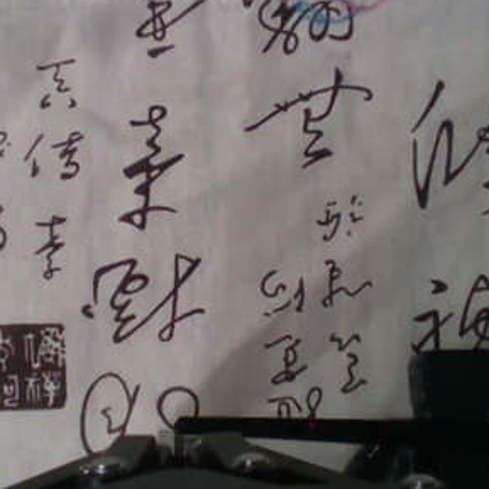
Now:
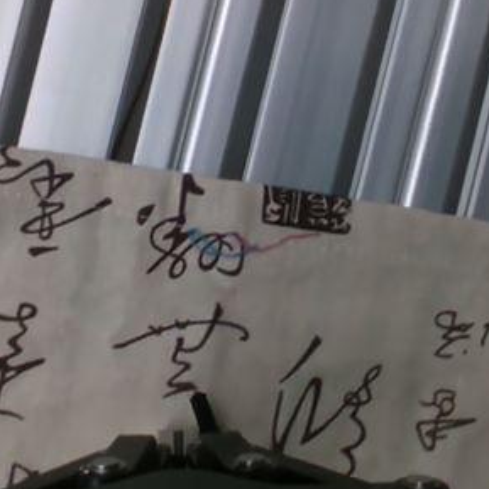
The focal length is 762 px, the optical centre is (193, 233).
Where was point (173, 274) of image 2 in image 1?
[288, 50]
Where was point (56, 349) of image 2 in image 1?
[192, 143]
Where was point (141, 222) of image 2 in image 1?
[247, 5]
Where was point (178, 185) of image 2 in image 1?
out of view
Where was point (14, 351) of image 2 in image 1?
[154, 151]
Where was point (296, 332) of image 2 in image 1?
[418, 81]
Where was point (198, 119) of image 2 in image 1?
out of view
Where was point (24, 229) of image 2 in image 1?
[139, 33]
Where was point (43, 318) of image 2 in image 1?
[173, 117]
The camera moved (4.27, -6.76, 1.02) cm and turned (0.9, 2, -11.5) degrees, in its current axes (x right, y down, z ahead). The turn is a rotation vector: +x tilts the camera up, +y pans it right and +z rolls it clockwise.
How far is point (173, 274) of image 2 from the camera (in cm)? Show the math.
Same point in image 1: (288, 50)
Lens distortion: small
Without the rotation = (288, 50) rotated by (-0.9, -2, 11.5) degrees = (294, 83)
Disparity in y = 83 − 274 = -191 px
Pixels from centre = 83 − 233 = -150 px
Depth = (focal length × move down − pixels from centre × move ahead) ÷ disparity = (762 × (-6.76) − (-150) × 1.02) ÷ (-191) = (-5151.12 − (-153)) ÷ (-191) = -4998.12 ÷ (-191) = 26.2 cm
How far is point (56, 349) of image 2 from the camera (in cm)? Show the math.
Same point in image 1: (192, 143)
Lens distortion: small
Without the rotation = (192, 143) rotated by (-0.9, -2, 11.5) degrees = (182, 154)
Disparity in y = 154 − 349 = -195 px
Pixels from centre = 154 − 233 = -79 px
Depth = (focal length × move down − pixels from centre × move ahead) ÷ disparity = (762 × (-6.76) − (-79) × 1.02) ÷ (-195) = (-5151.12 − (-80.58)) ÷ (-195) = -5070.54 ÷ (-195) = 26.0 cm
